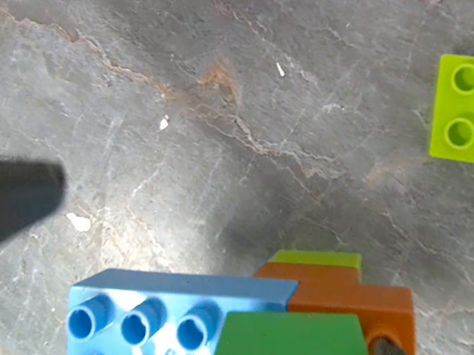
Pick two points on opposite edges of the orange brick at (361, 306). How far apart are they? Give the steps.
Real span ~ 3.4 cm
Endpoints: (298, 284), (414, 326)
Span in the image = sqrt((414 - 298)**2 + (326 - 284)**2) = 123 px
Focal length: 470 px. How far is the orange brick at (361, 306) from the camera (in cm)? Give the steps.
Distance = focal length * real span / span in the image = 470 * 3.4 / 123 = 13.0 cm
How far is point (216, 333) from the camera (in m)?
0.123
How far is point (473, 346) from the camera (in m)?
0.162
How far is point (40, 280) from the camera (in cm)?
20.0
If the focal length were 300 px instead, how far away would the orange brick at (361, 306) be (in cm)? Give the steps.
Distance = focal length * real span / span in the image = 300 * 3.4 / 123 = 8.3 cm
